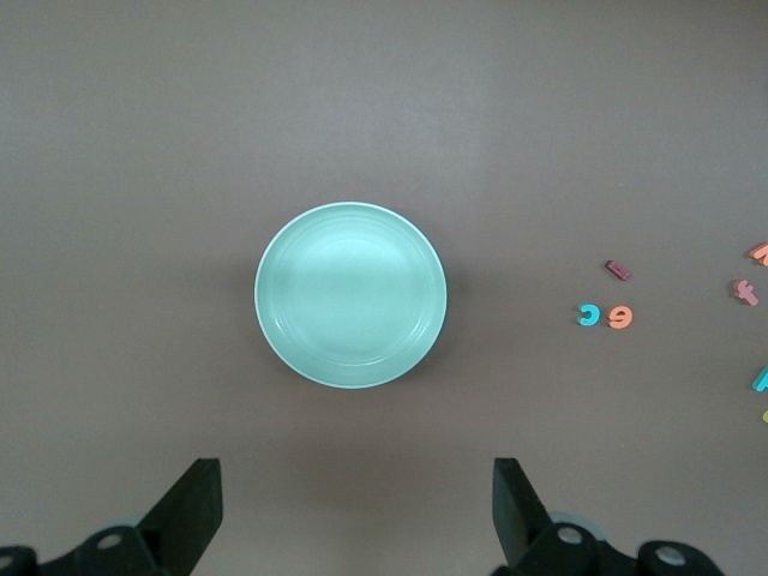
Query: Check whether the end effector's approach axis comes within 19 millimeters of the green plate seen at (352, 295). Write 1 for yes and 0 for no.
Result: 0
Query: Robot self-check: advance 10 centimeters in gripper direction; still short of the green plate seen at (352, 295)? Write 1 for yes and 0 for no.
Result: 1
